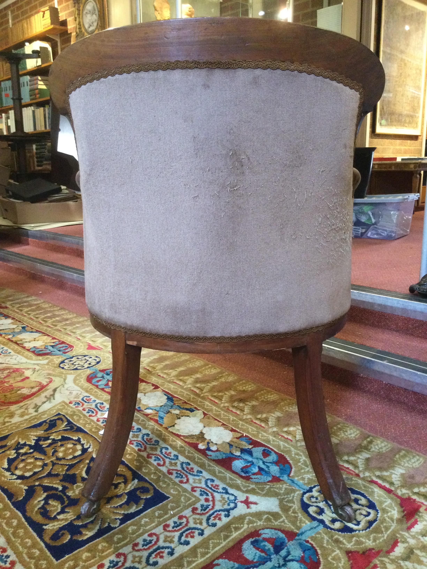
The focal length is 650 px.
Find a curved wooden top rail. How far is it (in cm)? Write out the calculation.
Position in the image: (217, 49)
Edges: (65, 49), (379, 61)
Size in the image = sqrt((379 - 65)**2 + (61 - 49)**2) = 314 px
Physical size ~ 53.2 cm
Depth = focal length * physical size / size in the image = 650 * 53.2 / 314 = 110.1 cm
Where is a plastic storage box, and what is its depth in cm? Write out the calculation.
Position in the image: (384, 215)
Edges: (353, 224), (413, 207)
Size in the image = sqrt((413 - 353)**2 + (224 - 207)**2) = 62 px
Physical size ~ 34.1 cm
Depth = focal length * physical size / size in the image = 650 * 34.1 / 62 = 357.5 cm
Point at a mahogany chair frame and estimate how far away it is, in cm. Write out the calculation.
Position in the image: (303, 342)
Edges: (214, 17), (344, 519)
Size in the image = sqrt((344 - 214)**2 + (519 - 17)**2) = 519 px
Physical size ~ 95.4 cm
Depth = focal length * physical size / size in the image = 650 * 95.4 / 519 = 119.5 cm
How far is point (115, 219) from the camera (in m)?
1.209
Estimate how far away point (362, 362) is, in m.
1.874
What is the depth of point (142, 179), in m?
1.156
